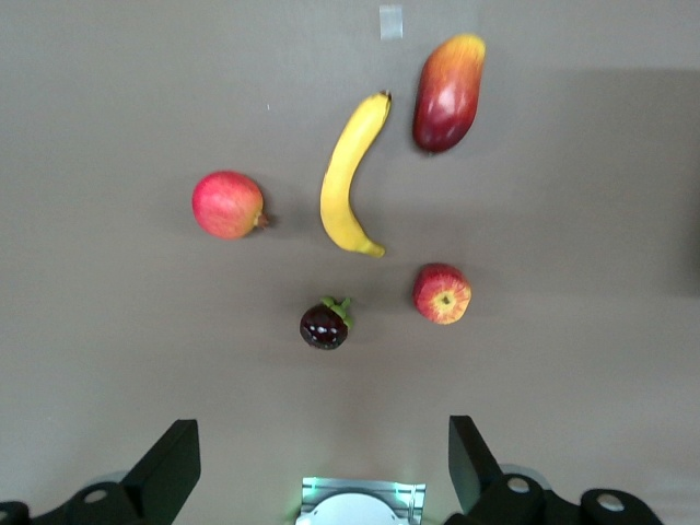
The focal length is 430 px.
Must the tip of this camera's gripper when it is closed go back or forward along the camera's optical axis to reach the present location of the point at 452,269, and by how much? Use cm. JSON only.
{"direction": "forward", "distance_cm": 34.5}

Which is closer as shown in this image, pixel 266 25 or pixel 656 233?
pixel 266 25

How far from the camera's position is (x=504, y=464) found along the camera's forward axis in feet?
2.128

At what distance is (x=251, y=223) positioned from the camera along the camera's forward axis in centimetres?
47.9

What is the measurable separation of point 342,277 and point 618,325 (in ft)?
1.231

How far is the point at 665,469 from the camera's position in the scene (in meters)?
0.645

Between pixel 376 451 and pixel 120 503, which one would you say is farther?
pixel 376 451

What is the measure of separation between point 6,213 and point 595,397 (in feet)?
2.735

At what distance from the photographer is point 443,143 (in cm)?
45.0

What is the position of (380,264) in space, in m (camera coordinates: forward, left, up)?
(0.544, -0.034, 0.004)

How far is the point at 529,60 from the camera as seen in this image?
1.507 feet

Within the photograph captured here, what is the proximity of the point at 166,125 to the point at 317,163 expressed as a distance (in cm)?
18.1

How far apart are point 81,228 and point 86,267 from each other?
2.14 inches

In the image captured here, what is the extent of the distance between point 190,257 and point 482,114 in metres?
0.399

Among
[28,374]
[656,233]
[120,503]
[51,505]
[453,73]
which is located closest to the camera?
[120,503]

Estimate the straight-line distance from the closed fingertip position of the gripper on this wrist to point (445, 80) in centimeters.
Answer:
37.3

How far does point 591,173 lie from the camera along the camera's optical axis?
0.498 meters

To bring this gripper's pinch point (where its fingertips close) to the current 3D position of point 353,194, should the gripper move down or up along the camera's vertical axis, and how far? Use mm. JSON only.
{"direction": "up", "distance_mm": 151}

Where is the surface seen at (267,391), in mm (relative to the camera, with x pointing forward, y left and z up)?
(617, 125, -180)

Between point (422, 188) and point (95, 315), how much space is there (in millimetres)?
474

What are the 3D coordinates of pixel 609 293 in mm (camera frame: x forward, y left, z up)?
(549, -334, -34)

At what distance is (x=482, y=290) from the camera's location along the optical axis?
1.814 ft

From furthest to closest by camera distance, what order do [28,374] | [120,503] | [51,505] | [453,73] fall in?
[51,505]
[28,374]
[453,73]
[120,503]

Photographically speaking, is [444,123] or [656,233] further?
[656,233]

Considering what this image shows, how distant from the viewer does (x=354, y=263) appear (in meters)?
0.545

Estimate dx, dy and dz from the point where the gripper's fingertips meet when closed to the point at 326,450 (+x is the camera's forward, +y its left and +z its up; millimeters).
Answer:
(487, 31, -220)

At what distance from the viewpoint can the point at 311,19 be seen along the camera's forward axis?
1.480 ft
